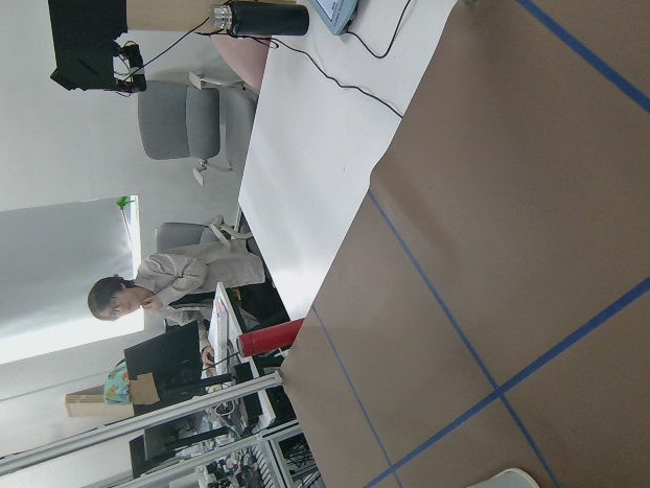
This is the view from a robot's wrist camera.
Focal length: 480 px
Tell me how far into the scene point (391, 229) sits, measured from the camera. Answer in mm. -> 838
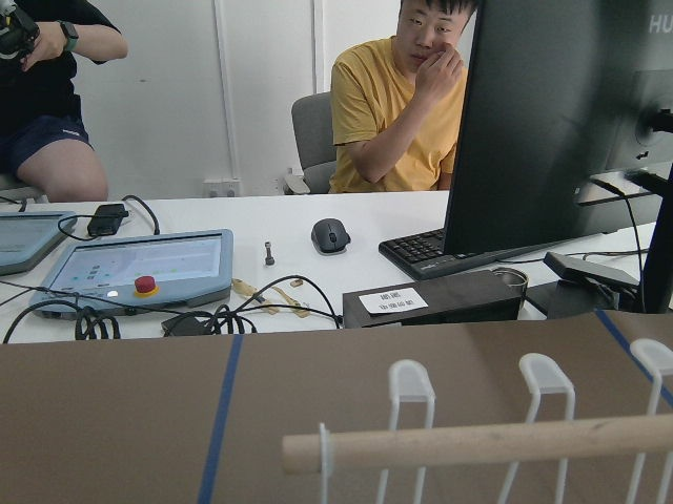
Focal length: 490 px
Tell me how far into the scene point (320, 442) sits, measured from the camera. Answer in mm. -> 175
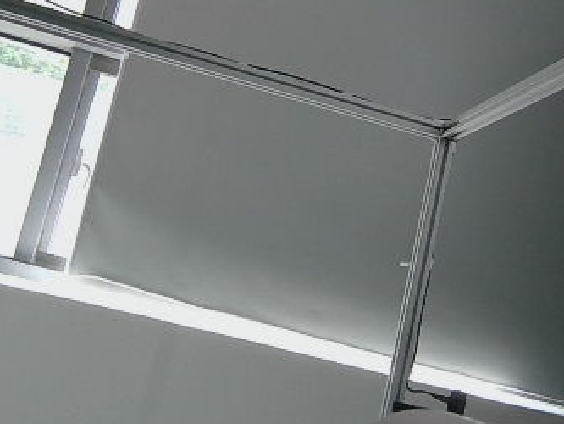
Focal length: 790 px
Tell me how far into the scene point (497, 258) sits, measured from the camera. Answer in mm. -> 2846
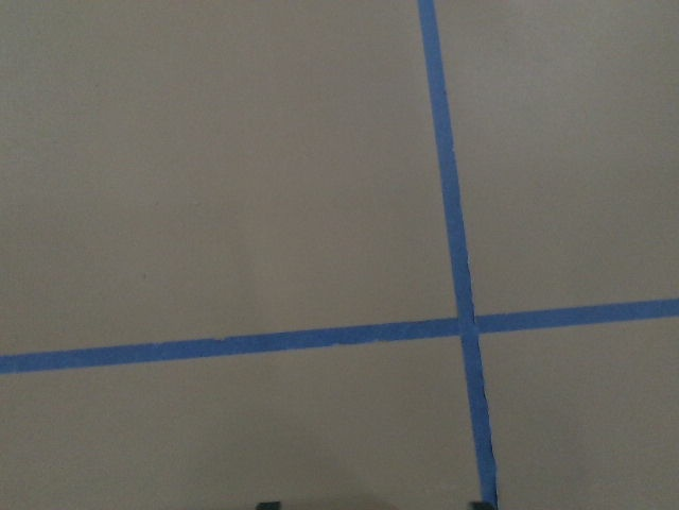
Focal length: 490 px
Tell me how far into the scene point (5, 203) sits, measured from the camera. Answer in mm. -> 276
